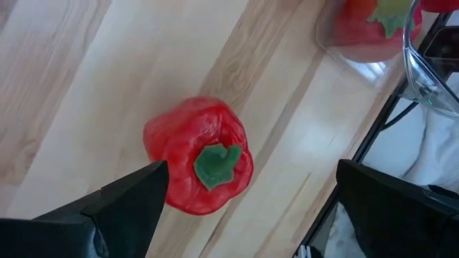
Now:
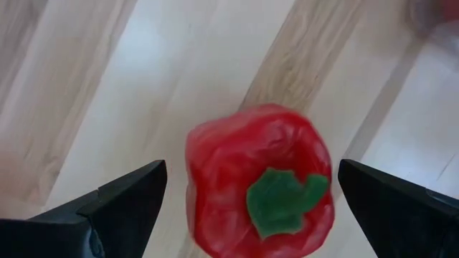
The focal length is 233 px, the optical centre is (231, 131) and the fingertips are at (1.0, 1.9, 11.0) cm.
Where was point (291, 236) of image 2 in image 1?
[228, 184]
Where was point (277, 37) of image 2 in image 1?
[225, 46]
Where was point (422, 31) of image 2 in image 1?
[322, 48]
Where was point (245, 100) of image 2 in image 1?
[198, 94]
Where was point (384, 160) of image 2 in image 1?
[298, 132]
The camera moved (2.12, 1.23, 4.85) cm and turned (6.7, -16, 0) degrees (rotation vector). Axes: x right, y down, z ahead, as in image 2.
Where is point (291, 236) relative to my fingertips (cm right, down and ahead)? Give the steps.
In image 1: (228, 184)
Lens distortion: small, but the shift is too small to rely on once the turn is undone
Depth by eye ≈ 9.5 cm
Right of the camera = (x − centre x) × depth ÷ focal length = (291 − 231) × 9.5 ÷ 233 = 2.4 cm
Down from the camera = (y − centre y) × depth ÷ focal length = (236 − 131) × 9.5 ÷ 233 = 4.3 cm
Offset = (right, down, depth) − fingertips = (2.4, 4.3, 9.5) − (1.0, 1.9, 11.0) = (1.4, 2.4, -1.5) cm
Between the fingers? maybe
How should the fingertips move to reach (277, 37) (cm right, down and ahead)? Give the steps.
In image 1: (225, 46)
Lens distortion: small
Without the rotation = (225, 46) rotated by (-6.7, 16, 0) degrees = (290, 74)
Disparity in y = 74 − 37 = 37 px
Pixels from centre = 74 − 131 = -57 px
Depth = (focal length × move down − pixels from centre × move ahead) ÷ disparity = (233 × 1.23 − (-57) × 4.85) ÷ 37 = (286.59 − (-276.45)) ÷ 37 = 563.04 ÷ 37 = 15.2 cm
Right of the camera = (x − centre x) × depth ÷ focal length = (277 − 231) × 15.2 ÷ 233 = 3.0 cm
Down from the camera = (y − centre y) × depth ÷ focal length = (37 − 131) × 15.2 ÷ 233 = -6.1 cm
Offset = (right, down, depth) − fingertips = (3.0, -6.1, 15.2) − (1.0, 1.9, 11.0) = (2.0, -8.0, 4.2) cm
Between the fingers? no
